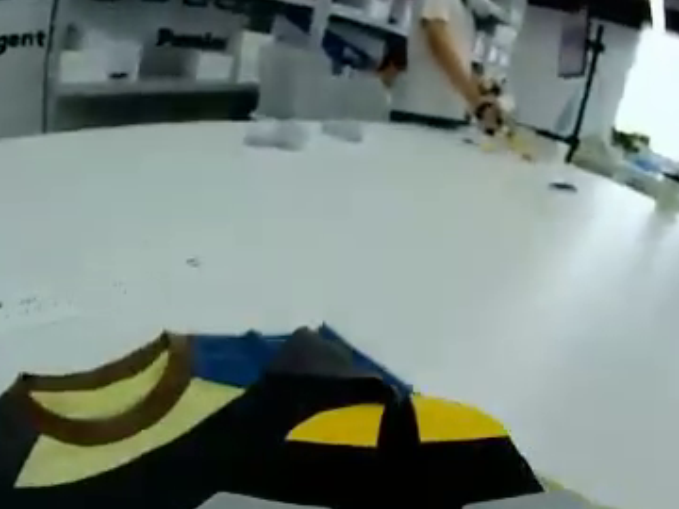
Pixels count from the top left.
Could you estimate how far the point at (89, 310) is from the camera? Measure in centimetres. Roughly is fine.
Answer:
28 centimetres.
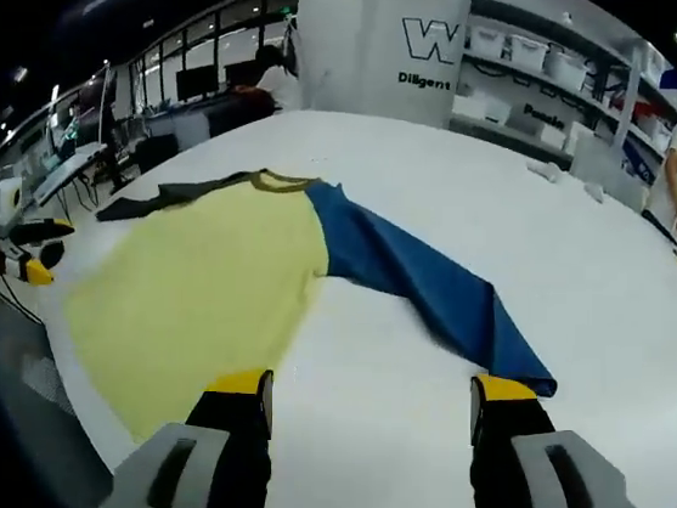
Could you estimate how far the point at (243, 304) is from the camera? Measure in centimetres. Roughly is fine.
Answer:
24 centimetres.
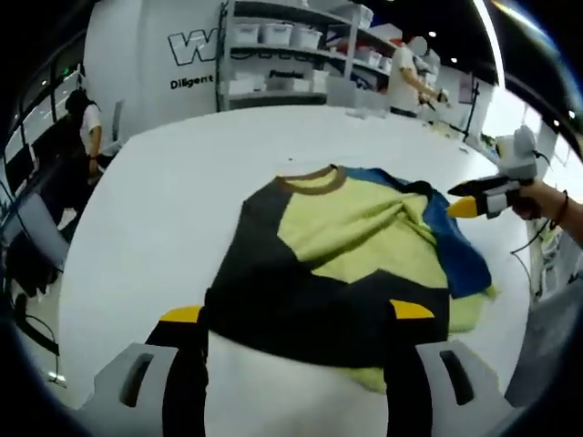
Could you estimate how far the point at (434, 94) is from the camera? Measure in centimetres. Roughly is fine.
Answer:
115 centimetres.
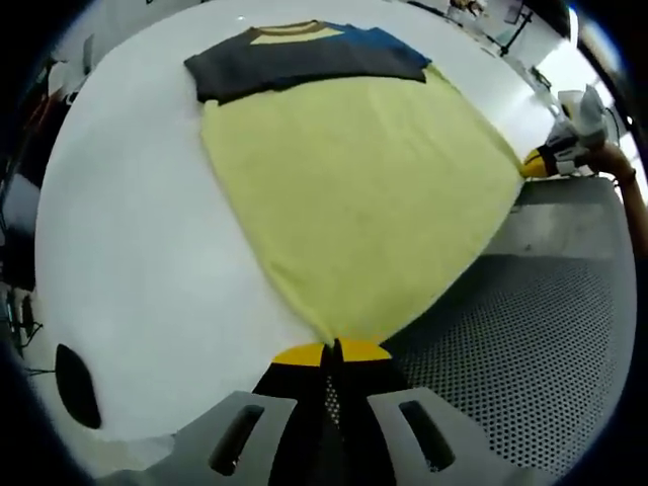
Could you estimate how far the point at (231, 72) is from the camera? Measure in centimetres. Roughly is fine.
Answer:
15 centimetres.
